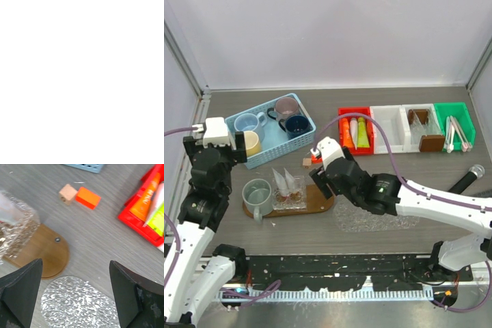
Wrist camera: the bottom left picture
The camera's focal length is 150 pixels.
How far is the tan cube near column 67, row 192 beyond where the jaws currently end, along the gripper axis? Use a full sentence.
Along the tool axis, the tan cube near column 67, row 192 sits beyond the tool tip by 21 cm.

Horizontal alignment with the tan cube near column 67, row 192 requires moving which way, left or right? Use a full sentence.
Relative to the end effector, the tan cube near column 67, row 192 falls on the left.

does the gripper's pointing line pass within 5 cm of the orange block near column 87, row 197
Reply YES or NO.
NO

In this picture, how far from the camera is the orange block near column 87, row 197? Use a full sentence.
The distance between the lens and the orange block near column 87, row 197 is 33 cm.

